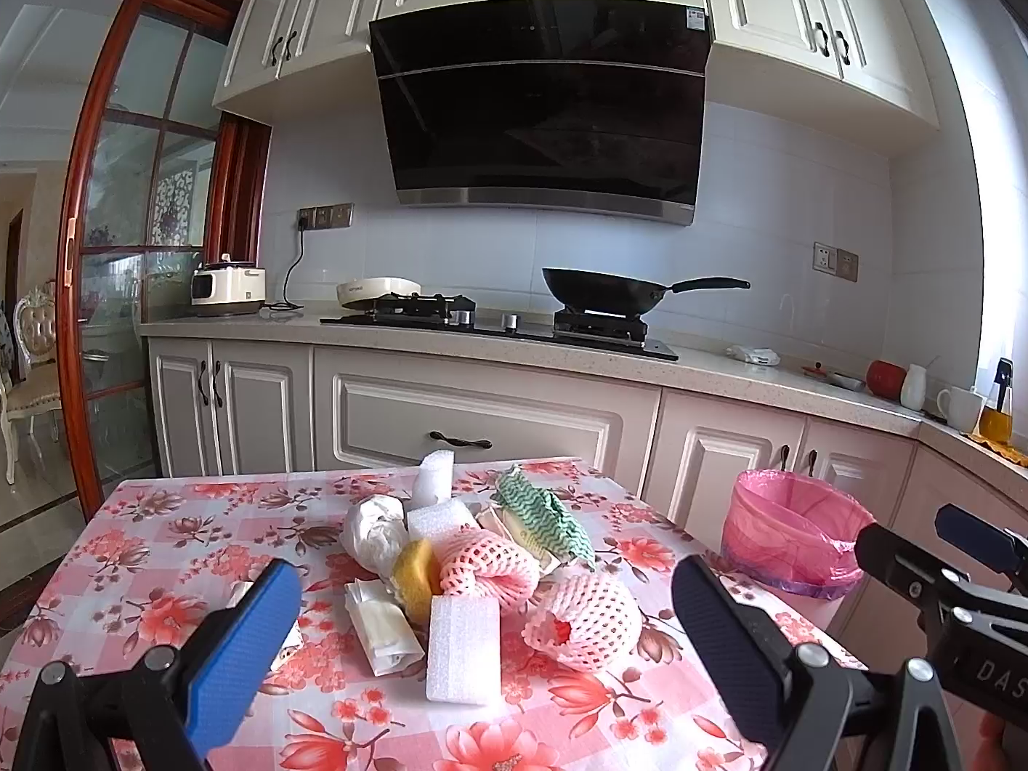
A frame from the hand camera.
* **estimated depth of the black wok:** 36.6 in
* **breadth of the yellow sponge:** 1.7 in
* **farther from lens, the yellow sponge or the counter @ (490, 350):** The counter
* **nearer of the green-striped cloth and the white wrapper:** The white wrapper
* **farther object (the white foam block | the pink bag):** The pink bag
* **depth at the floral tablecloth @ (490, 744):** 10.1 in
